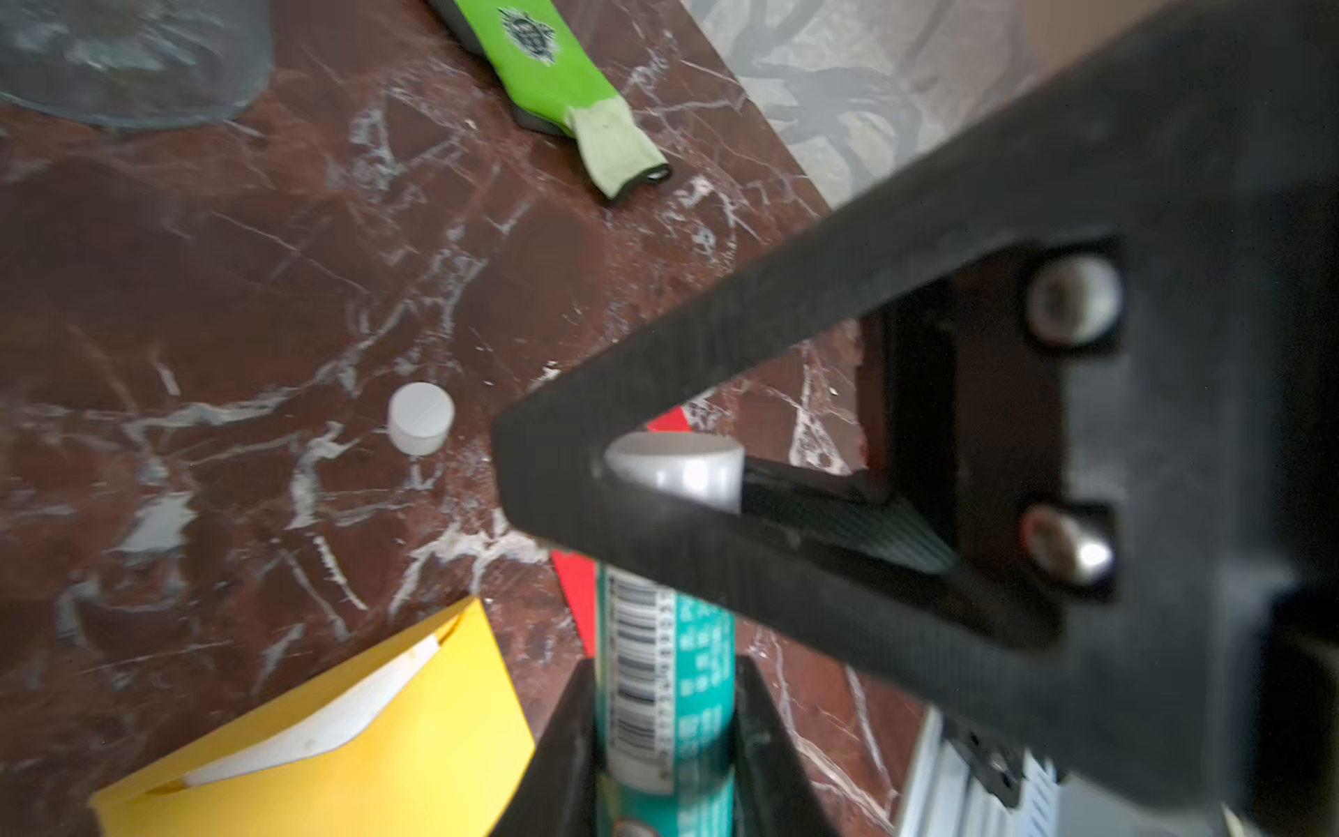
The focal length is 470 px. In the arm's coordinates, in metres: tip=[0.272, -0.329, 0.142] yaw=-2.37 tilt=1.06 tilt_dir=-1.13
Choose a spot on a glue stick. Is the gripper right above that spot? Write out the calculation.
Glue stick: at (663, 653)
Spot straight below the gripper: (667, 681)
Offset right in the picture ≈ -0.020 m
Offset up in the picture ≈ 0.003 m
Picture right, in the arm's axes = (cos(yaw), sin(yaw)) = (cos(-2.37), sin(-2.37)) = (-0.717, -0.697)
Picture up, in the arm's axes = (-sin(yaw), cos(yaw)) = (0.697, -0.717)
Move = offset right × picture right + offset up × picture up = -0.020 × (-0.717, -0.697) + 0.003 × (0.697, -0.717) = (0.016, 0.012) m
Target = tip + move = (0.272, -0.329) + (0.016, 0.012) = (0.288, -0.317) m
Length of the move = √(0.016² + 0.012²) = 0.02000 m
Lined up (within 0.02 m)? 0.02000 ≥ 0.02, so no
